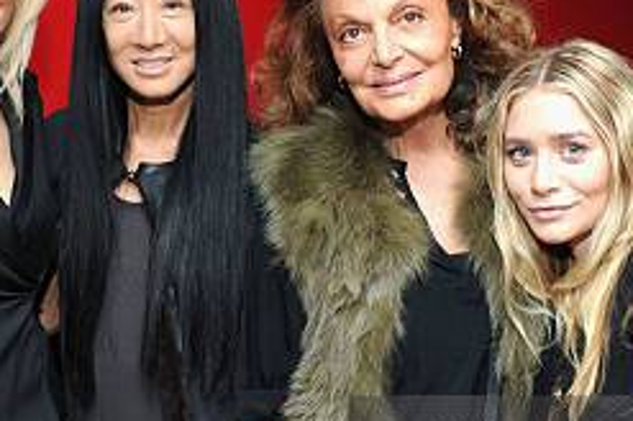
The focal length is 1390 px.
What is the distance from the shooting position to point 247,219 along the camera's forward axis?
2.08 m

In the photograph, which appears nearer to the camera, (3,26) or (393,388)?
(393,388)

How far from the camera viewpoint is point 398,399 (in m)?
1.91

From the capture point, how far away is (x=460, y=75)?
208cm

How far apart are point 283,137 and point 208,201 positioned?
15 cm

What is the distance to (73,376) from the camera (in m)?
2.13

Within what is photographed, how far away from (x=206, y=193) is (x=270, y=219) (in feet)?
0.39

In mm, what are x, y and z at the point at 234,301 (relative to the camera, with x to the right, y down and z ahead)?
(-122, 135, 2059)

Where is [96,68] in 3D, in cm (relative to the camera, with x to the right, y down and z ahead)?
(-34, -22, 216)

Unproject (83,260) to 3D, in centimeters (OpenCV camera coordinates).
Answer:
(-35, 8, 209)

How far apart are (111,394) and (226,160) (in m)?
0.40

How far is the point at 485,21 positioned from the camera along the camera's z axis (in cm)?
205

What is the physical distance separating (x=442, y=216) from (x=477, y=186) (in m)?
0.07

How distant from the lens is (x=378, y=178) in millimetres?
1978

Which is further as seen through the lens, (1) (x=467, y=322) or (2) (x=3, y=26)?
(2) (x=3, y=26)

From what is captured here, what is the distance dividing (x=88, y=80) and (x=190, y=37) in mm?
183

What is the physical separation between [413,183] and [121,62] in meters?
0.48

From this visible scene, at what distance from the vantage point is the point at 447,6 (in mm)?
2009

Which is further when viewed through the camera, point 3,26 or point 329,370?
point 3,26

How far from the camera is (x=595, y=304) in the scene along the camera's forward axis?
1713mm

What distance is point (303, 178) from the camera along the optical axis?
2.00 m
